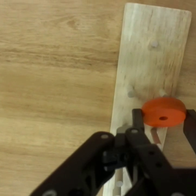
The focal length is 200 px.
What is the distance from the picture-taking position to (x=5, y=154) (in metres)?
0.22

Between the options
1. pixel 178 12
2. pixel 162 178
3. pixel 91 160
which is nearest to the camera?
pixel 162 178

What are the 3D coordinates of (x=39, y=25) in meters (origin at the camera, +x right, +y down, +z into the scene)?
(-0.047, -0.060, 0.174)

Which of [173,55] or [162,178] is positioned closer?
[162,178]

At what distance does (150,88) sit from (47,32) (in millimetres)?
102

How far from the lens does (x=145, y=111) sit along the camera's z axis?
15.6cm

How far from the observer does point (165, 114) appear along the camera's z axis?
153 mm

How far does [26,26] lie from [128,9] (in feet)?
0.28

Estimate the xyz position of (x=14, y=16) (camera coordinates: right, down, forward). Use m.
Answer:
(-0.067, -0.066, 0.174)

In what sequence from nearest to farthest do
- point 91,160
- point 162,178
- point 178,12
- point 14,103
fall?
point 162,178
point 91,160
point 178,12
point 14,103

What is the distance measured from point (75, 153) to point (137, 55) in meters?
0.11

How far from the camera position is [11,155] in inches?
8.57

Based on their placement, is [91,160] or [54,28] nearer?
[91,160]

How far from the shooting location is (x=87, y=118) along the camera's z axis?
0.20 meters

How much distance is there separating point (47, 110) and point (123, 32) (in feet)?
0.33

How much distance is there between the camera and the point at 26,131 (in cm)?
20.8

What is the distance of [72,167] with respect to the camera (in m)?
0.10

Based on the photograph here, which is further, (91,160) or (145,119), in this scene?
(145,119)

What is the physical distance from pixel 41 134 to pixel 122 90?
0.302ft

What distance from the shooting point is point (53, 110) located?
198mm

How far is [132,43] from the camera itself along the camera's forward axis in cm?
17.1

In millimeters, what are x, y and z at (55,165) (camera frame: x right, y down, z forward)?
(-44, 71, 218)

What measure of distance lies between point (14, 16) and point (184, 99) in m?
0.17
